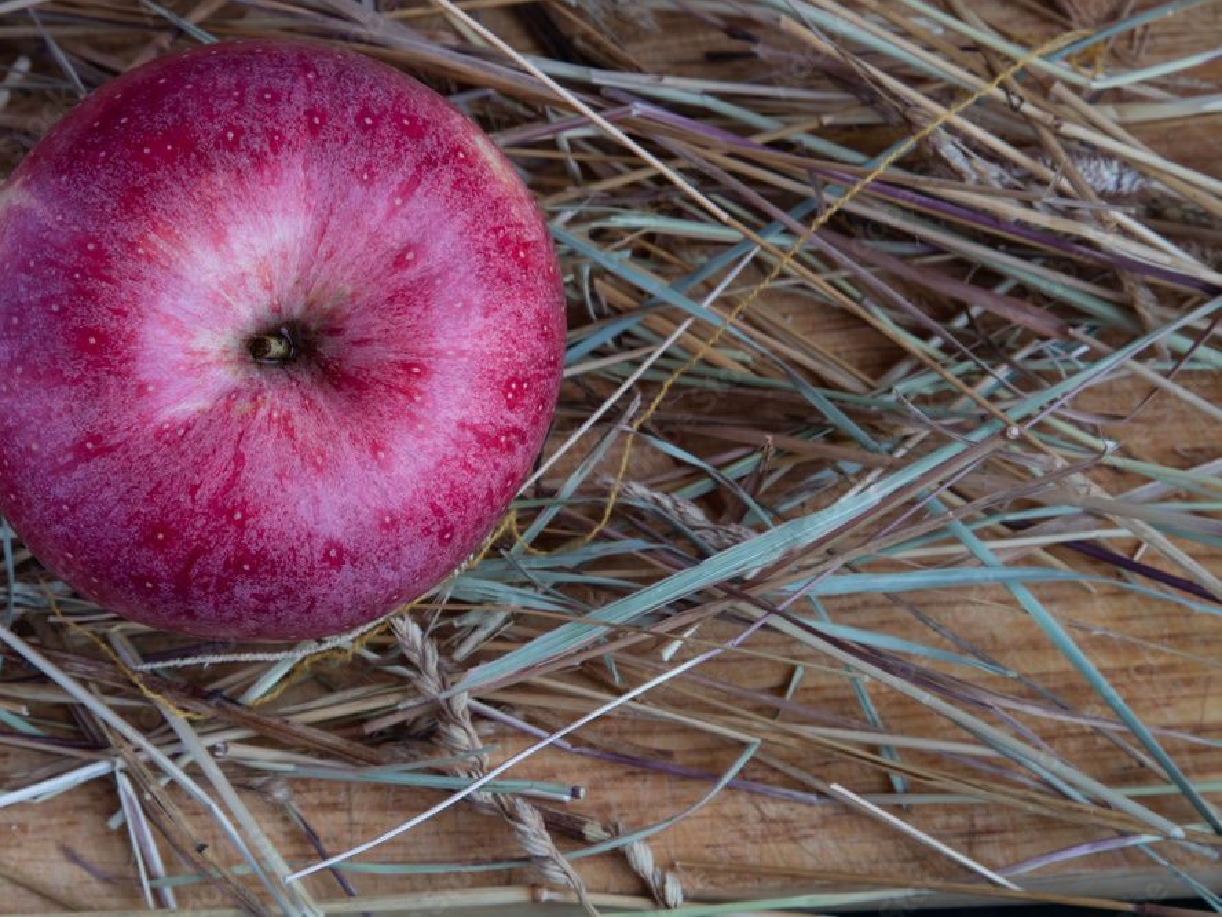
Give me the range from the camera to the red apple at pixel 260,342.
0.149 m

Give me the depth of the surface at 347,119.
0.153 m

Estimate the true distance between the surface at 467,656 and the red apple at pixel 260,342.
0.078 m

Work out how far the surface at 91,293 is from the camera's viewpoint.
0.147 m

Out of the surface at 467,656 and the surface at 102,340, which is closer in?
the surface at 102,340

From the surface at 91,293, how far is the surface at 347,119?
0.039 m

